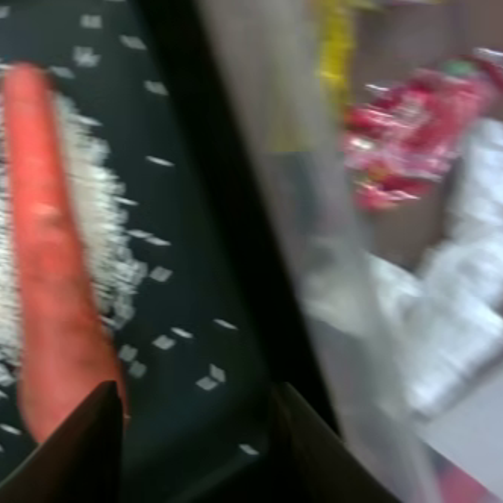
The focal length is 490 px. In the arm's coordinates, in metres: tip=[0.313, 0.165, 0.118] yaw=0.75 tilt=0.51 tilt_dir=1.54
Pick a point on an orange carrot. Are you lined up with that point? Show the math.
Orange carrot: at (68, 350)
Where the gripper would land: (96, 289)
Error right in the picture ≈ -0.013 m
Error up in the picture ≈ -0.020 m
Picture right, in the arm's axes = (cos(yaw), sin(yaw)) = (cos(0.75), sin(0.75)) = (0.732, 0.682)
Picture up, in the arm's axes = (-sin(yaw), cos(yaw)) = (-0.682, 0.732)
Move = error right × picture right + error up × picture up = -0.013 × (0.732, 0.682) + (-0.020) × (-0.682, 0.732) = (0.004, -0.024) m
New position = tip + move = (0.313, 0.165) + (0.004, -0.024) = (0.317, 0.141) m
Distance to move = √(0.004² + (-0.024)²) = 0.024 m
Lined up (within 0.02 m)? 0.024 ≥ 0.02, so no
